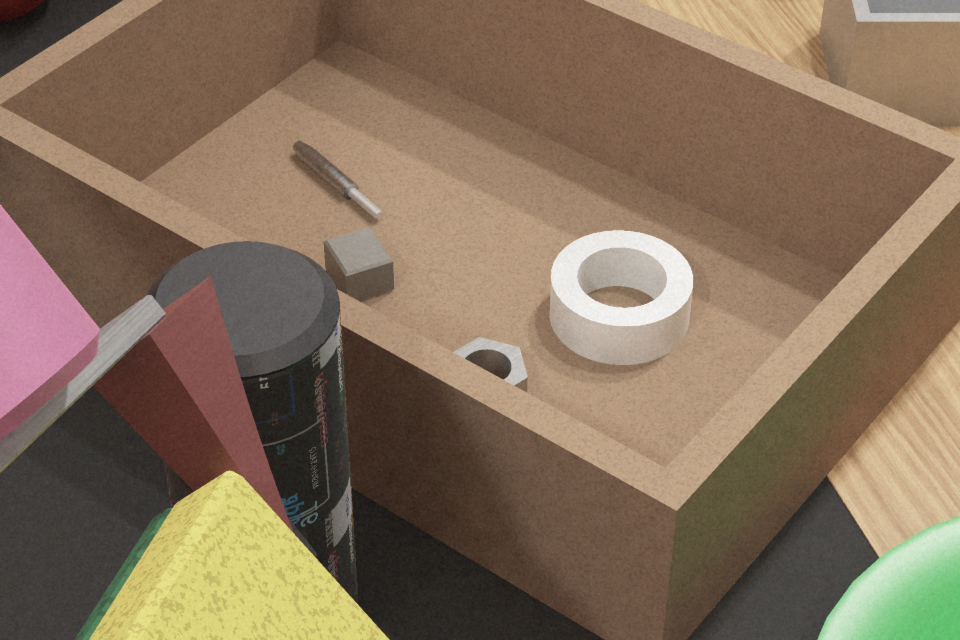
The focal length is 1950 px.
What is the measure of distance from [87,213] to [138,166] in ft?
0.329

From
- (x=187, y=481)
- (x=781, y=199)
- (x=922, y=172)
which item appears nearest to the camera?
(x=187, y=481)

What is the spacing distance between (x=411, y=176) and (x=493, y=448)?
0.205m

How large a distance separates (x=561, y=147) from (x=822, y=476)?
0.193 m

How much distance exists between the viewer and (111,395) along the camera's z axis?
41.6cm

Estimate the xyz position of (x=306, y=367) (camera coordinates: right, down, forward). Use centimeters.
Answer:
(-4.6, 1.3, 51.2)

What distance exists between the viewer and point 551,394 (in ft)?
2.219

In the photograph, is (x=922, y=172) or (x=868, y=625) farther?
(x=922, y=172)

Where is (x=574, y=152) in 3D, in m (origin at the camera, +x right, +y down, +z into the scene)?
(0.038, -0.067, 0.774)

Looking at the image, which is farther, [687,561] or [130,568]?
[687,561]

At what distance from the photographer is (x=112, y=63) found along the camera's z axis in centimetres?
71.5

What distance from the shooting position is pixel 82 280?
685mm

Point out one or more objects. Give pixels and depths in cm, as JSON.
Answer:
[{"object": "block", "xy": [359, 264], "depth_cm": 70.1}, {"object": "plug", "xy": [334, 177], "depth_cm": 75.2}]

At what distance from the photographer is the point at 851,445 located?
663 mm

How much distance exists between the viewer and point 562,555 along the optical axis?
0.592m

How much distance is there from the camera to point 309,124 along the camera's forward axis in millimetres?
786

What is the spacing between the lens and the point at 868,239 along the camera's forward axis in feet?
2.304

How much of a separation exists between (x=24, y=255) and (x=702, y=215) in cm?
42.8
